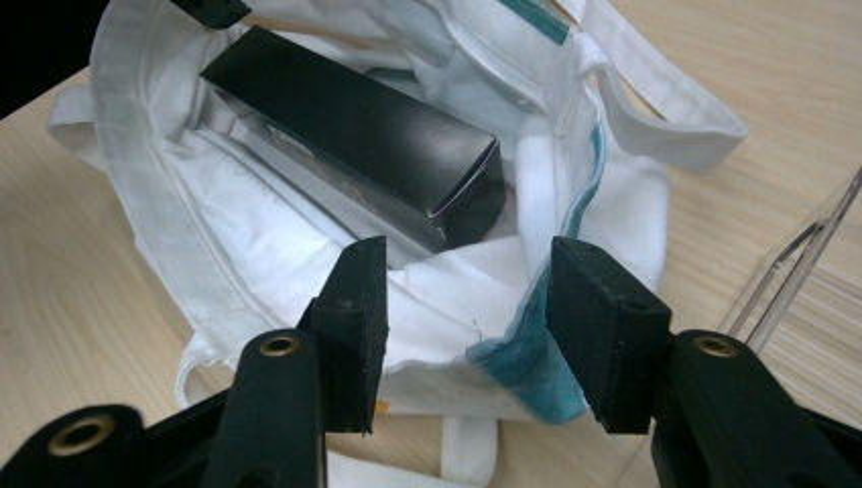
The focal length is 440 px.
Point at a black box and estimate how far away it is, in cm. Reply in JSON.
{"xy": [405, 159], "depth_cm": 19.8}
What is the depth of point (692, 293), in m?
0.207
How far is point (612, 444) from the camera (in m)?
0.180
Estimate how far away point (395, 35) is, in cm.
27.6
